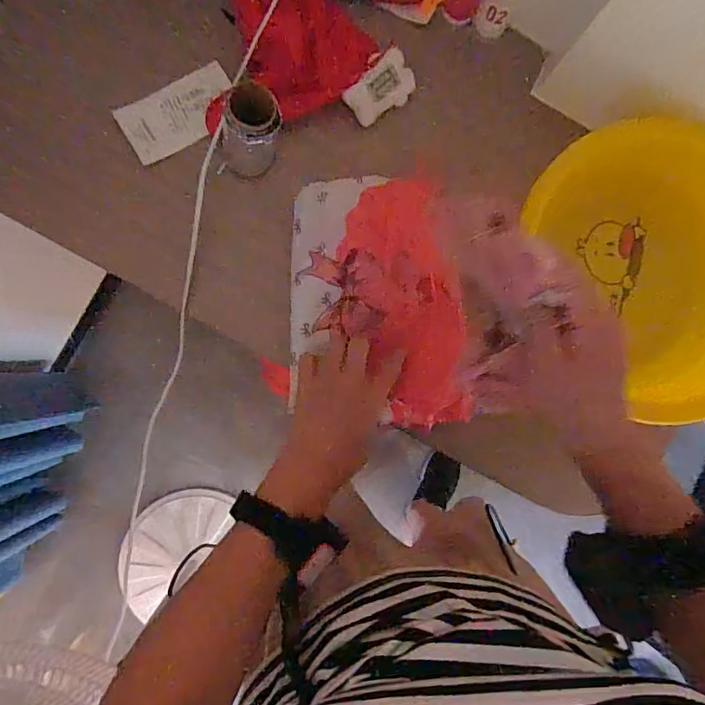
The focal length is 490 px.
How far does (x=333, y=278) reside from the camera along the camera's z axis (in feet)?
1.67

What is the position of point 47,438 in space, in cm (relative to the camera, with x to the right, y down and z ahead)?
(-65.3, 18.4, 105.0)

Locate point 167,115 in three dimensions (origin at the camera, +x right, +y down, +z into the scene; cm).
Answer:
(-19.6, -25.2, 52.2)

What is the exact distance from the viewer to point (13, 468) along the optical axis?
972 millimetres

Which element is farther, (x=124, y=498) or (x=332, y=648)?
(x=124, y=498)

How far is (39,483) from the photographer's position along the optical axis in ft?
3.50

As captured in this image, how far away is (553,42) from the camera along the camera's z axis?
0.53m

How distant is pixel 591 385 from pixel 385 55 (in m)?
0.42

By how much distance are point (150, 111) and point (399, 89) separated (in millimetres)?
266

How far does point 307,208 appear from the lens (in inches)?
19.95

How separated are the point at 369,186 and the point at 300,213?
0.08 meters

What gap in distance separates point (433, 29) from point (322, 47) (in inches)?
5.18

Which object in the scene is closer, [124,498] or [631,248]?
[631,248]

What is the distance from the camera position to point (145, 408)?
1255 millimetres

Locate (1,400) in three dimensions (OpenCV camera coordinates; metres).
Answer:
(-0.706, 0.097, 0.987)

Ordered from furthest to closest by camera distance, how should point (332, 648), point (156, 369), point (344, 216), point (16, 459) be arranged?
point (156, 369) > point (16, 459) > point (344, 216) > point (332, 648)

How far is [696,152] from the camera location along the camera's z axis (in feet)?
1.68

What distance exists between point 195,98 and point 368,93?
0.613 feet

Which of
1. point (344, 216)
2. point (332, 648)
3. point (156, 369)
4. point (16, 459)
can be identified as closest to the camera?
point (332, 648)

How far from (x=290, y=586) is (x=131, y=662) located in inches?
4.83

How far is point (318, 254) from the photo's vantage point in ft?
1.65

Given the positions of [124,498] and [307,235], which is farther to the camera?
[124,498]

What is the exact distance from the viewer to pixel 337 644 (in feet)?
1.24
